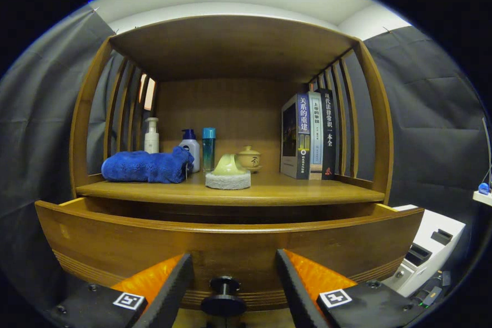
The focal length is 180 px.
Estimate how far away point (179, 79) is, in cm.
53.2
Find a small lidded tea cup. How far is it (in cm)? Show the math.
Pixel: (249, 158)
Opposite edges: (239, 151), (261, 167)
Span in the image = sqrt((261 - 239)^2 + (167 - 151)^2) = 27 px
Actual span: about 7.9 cm
Depth = focal length * actual span / span in the image = 180 * 7.9 / 27 = 52.7 cm
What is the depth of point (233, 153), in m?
0.573
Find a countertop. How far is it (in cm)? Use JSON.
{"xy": [318, 191], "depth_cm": 27.1}
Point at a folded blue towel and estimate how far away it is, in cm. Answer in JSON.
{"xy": [147, 166], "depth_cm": 29.7}
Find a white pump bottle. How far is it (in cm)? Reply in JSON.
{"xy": [150, 136], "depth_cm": 47.9}
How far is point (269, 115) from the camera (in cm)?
55.6
